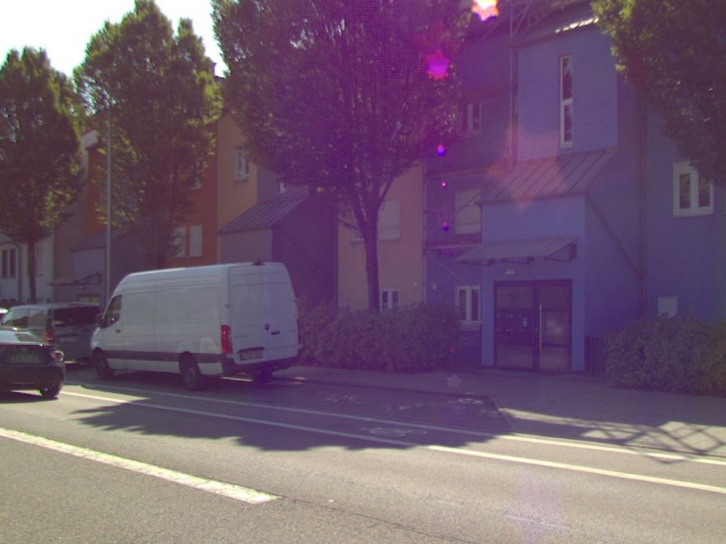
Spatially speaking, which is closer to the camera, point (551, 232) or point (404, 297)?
point (551, 232)

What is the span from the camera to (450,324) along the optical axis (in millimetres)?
18793

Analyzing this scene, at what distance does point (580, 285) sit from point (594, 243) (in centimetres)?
93

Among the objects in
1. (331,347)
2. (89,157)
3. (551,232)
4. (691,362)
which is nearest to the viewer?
(691,362)

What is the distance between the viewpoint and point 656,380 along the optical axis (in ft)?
45.6

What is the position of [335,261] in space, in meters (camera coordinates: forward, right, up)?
(26.45, -0.86, 0.33)

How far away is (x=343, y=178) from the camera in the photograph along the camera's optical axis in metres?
19.9

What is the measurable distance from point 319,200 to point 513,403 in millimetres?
14163

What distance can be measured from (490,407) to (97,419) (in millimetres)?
6143

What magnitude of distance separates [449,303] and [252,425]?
8304mm

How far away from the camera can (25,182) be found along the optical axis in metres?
34.5

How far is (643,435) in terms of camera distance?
10.3 m

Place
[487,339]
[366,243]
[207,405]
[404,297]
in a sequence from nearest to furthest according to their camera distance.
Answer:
1. [207,405]
2. [487,339]
3. [366,243]
4. [404,297]

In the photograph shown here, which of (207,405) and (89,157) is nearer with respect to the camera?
(207,405)

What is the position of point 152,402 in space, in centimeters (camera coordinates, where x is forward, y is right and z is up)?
(1505, -386, -237)

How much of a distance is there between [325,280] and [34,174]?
51.1 feet

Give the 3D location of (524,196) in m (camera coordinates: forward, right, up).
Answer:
(17.93, 3.73, 1.69)

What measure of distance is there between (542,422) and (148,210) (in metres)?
21.0

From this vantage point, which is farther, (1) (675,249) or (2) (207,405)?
(1) (675,249)

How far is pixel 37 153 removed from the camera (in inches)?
1356

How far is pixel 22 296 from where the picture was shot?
43551 mm

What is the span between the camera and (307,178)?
21.2 m

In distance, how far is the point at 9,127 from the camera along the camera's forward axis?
34973 millimetres
